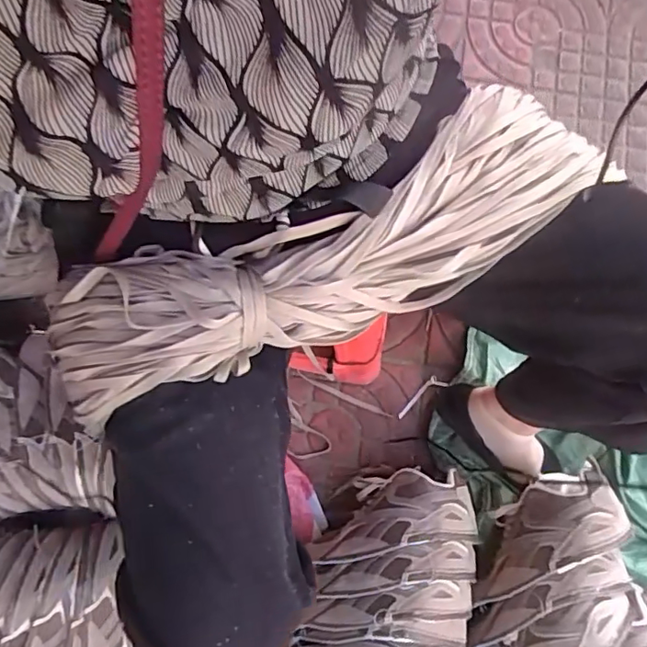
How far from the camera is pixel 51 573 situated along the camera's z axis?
0.67 m

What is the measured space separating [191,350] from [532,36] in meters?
0.92

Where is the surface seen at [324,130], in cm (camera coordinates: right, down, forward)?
(0.1, -9.0, 25.6)

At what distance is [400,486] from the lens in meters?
0.73

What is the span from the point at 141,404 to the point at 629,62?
1.02m

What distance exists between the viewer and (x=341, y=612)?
68.6 cm

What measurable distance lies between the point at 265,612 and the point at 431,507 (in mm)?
362

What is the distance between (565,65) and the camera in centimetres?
95.8

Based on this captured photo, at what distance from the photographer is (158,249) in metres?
0.41

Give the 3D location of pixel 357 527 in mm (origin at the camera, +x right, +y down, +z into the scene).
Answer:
(45, 267, 718)

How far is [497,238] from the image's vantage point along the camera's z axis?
1.316 ft

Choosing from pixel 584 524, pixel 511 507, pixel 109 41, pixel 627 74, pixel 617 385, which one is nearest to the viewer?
pixel 109 41

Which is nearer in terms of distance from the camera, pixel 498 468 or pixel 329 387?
pixel 498 468

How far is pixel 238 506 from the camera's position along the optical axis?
15.06 inches

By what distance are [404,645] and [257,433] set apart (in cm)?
40.0

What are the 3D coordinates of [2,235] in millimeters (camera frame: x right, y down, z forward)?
(-334, -91, 568)

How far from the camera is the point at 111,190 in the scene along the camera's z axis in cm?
27.7

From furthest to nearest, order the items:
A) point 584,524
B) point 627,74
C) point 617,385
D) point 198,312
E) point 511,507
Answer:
point 627,74, point 511,507, point 584,524, point 617,385, point 198,312

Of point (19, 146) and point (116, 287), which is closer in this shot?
point (19, 146)

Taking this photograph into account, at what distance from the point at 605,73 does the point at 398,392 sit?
666mm

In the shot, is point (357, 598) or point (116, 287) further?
point (357, 598)

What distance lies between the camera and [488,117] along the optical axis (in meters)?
0.43

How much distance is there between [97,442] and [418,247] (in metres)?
0.49
